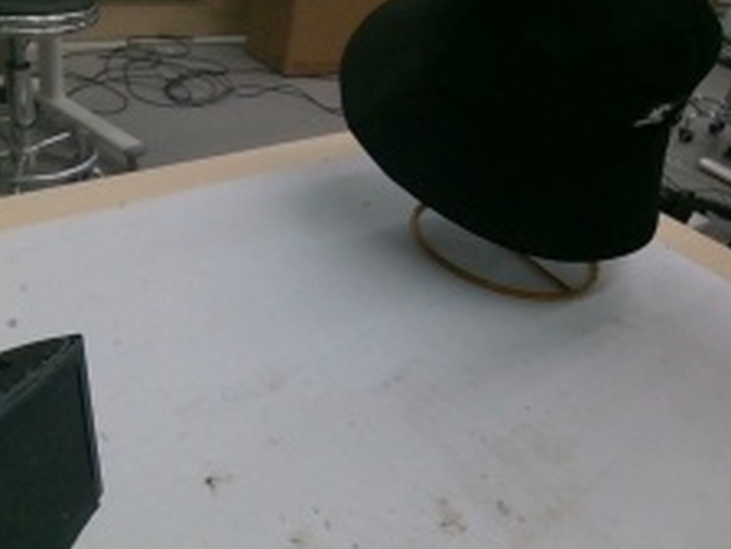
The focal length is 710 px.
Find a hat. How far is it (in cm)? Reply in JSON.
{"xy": [534, 86], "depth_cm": 44.6}
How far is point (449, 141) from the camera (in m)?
0.476
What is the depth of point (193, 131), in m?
2.199
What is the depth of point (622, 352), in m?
0.492
